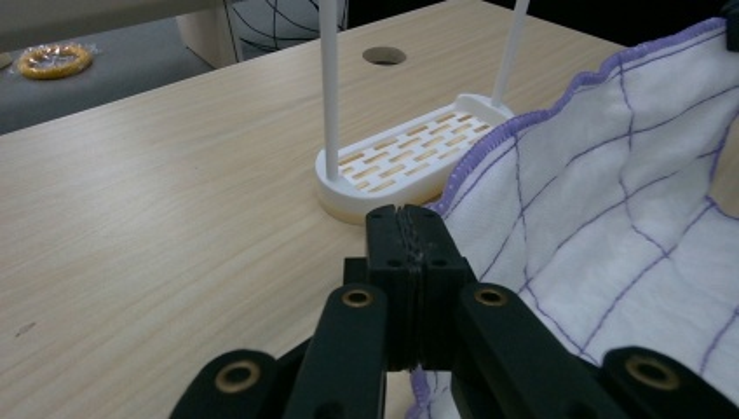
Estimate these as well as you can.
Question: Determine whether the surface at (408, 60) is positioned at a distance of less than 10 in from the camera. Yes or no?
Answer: no

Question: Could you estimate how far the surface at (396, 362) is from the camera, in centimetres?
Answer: ~8.2 cm

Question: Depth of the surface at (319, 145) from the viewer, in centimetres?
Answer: ~30.1 cm

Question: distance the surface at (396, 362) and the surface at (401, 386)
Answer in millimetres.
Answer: ~106 mm

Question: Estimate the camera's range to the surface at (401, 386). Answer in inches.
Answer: ~6.9 in

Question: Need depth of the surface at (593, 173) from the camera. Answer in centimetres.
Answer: ~20.3 cm

